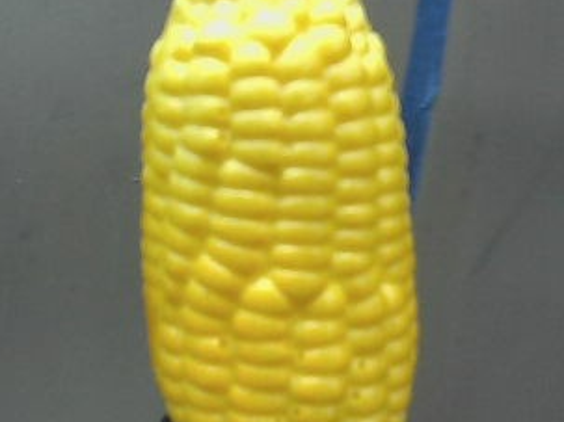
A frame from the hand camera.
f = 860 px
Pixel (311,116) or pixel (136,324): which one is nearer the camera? Pixel (311,116)
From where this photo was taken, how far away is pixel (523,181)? 27.7 cm
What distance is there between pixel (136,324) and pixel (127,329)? 0.4 cm
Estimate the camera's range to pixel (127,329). 29.7 cm
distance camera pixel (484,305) 28.9 cm
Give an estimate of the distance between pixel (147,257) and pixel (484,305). 17.7 cm
